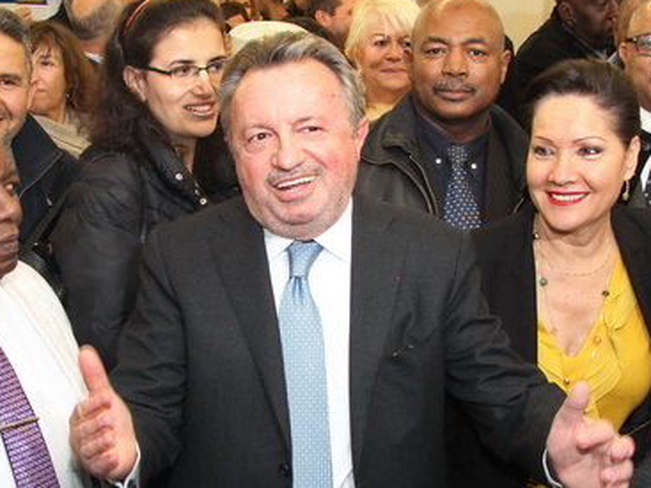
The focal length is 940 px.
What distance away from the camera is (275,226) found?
1.93m

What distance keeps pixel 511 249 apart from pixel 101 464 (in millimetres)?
1211

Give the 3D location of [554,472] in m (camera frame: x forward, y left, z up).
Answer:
(1.83, -0.45, -0.45)

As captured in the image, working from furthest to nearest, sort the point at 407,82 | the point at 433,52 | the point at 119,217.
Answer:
1. the point at 407,82
2. the point at 433,52
3. the point at 119,217

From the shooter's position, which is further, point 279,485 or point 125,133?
point 125,133

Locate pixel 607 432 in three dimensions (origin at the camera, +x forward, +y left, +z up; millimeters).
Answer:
(1712, -512, -343)

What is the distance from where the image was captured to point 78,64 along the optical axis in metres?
4.05

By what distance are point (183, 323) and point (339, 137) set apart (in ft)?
1.63

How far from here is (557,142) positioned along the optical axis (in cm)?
231

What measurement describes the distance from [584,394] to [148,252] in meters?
0.92

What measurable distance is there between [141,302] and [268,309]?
0.28m

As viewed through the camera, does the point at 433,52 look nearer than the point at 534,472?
No

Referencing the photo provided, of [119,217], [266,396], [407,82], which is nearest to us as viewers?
[266,396]

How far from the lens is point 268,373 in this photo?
1.85 metres

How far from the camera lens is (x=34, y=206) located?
9.19 ft

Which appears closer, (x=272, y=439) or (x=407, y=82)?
(x=272, y=439)

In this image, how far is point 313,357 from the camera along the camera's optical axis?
1905mm

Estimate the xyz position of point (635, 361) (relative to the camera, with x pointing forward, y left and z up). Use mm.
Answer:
(2317, -760, -288)

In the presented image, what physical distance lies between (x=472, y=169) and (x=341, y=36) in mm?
2744

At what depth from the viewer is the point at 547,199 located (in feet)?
7.59

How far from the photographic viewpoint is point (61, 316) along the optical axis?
2.11 metres

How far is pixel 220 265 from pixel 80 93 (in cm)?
244

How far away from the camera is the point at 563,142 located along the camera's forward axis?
2.30 m
